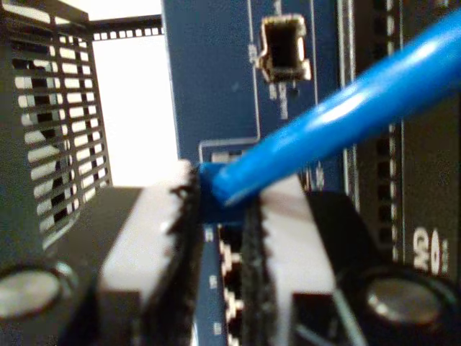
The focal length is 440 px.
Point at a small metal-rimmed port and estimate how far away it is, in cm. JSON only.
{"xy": [282, 61], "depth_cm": 11.2}
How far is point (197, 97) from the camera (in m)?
0.11
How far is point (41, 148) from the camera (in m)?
0.35
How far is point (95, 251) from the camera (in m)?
0.07
